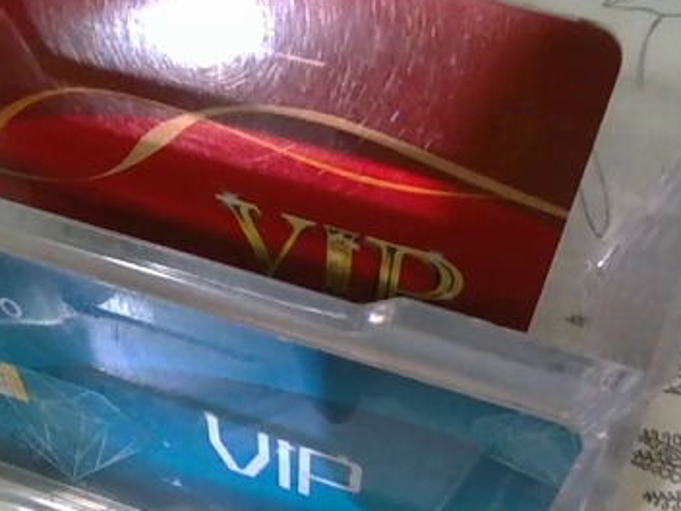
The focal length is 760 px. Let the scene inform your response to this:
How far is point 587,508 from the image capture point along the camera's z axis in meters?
0.110

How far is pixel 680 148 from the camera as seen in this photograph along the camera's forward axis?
0.108m

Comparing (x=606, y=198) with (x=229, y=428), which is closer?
(x=229, y=428)

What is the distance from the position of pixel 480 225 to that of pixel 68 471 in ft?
0.254

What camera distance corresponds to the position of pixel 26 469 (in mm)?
119

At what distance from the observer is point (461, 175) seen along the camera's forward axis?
0.072 meters

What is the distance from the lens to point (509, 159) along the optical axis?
69 mm

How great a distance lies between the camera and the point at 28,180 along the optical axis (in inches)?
3.57

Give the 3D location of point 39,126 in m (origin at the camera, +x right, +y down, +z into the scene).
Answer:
(-0.033, -0.014, 0.086)

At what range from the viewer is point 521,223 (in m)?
0.072

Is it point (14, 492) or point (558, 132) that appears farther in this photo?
point (14, 492)

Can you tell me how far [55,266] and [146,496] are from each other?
0.153 feet

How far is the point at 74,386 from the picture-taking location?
95 mm

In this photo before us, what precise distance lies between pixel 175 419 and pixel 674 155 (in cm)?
7.9

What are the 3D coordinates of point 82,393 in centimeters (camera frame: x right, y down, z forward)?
(-3.3, 1.8, 9.7)

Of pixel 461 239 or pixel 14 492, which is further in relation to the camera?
pixel 14 492

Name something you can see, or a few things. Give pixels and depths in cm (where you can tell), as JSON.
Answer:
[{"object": "blue card", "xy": [248, 450], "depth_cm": 9.2}, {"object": "red card", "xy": [248, 109]}]
